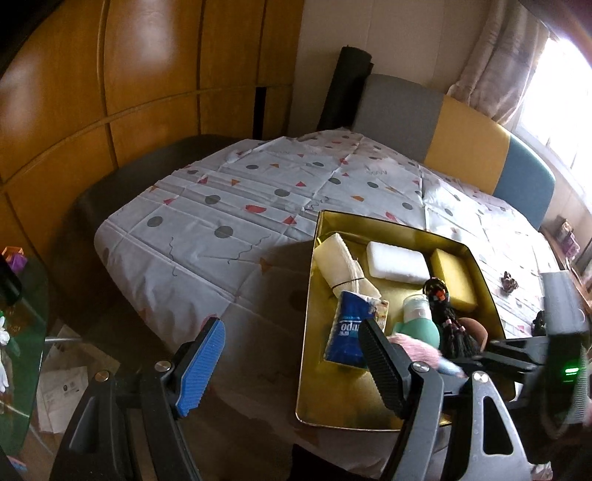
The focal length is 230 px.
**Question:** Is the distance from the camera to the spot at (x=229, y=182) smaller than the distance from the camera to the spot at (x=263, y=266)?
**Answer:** no

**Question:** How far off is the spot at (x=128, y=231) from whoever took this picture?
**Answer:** 0.327 metres

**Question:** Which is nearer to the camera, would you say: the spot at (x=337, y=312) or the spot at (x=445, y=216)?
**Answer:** the spot at (x=337, y=312)

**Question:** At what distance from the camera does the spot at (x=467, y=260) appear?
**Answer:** 0.306 metres

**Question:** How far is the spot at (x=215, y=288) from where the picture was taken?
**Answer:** 0.274 metres

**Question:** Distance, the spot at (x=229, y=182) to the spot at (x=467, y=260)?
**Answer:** 0.489 metres

